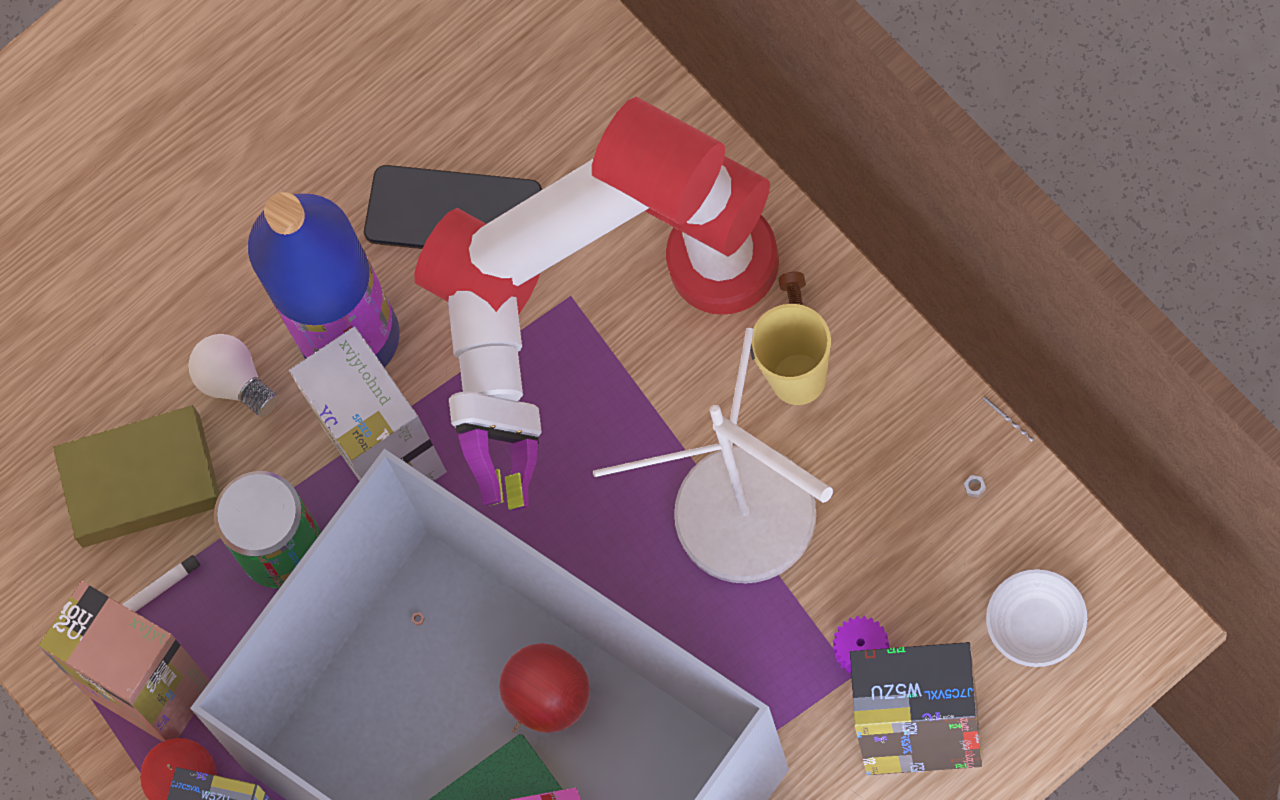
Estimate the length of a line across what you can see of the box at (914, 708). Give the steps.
Real span ~ 9.6 cm
Opposite edges: (854, 713), (976, 704)
Apparent span = sqrt((976 - 854)**2 + (713 - 704)**2) = 122 px
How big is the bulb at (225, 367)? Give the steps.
Real span ~ 7.1 cm
Opposite edges: (191, 353), (267, 385)
Apparent span = sqrt((267 - 191)**2 + (385 - 353)**2) = 82 px
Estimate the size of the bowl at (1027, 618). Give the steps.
Real span ~ 8.3 cm
Opposite edges: (986, 618), (1086, 618)
Apparent span = 1086 - 986 = 100 px
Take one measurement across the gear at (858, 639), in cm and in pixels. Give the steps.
Real span ~ 4.4 cm
Opposite edges: (835, 653), (880, 626)
Apparent span = sqrt((880 - 835)**2 + (653 - 626)**2) = 52 px
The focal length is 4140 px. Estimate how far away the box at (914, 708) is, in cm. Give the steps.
Distance = focal length * real span / apparent span = 4140 * 9.6 / 122 = 325.8 cm
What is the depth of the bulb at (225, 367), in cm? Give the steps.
Distance = focal length * real span / apparent span = 4140 * 7.1 / 82 = 358.5 cm
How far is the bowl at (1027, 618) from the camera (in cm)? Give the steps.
Distance = focal length * real span / apparent span = 4140 * 8.3 / 100 = 343.6 cm
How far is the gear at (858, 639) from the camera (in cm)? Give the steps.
Distance = focal length * real span / apparent span = 4140 * 4.4 / 52 = 350.3 cm
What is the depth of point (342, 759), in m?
3.485
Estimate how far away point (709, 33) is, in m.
3.853
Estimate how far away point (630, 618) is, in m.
3.270
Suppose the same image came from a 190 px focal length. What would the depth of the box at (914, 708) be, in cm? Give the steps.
Distance = focal length * real span / apparent span = 190 * 9.6 / 122 = 15.0 cm
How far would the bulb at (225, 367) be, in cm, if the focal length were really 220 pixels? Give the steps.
Distance = focal length * real span / apparent span = 220 * 7.1 / 82 = 19.0 cm
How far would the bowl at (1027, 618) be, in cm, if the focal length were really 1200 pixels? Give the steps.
Distance = focal length * real span / apparent span = 1200 * 8.3 / 100 = 99.6 cm
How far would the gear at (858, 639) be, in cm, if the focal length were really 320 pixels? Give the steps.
Distance = focal length * real span / apparent span = 320 * 4.4 / 52 = 27.1 cm
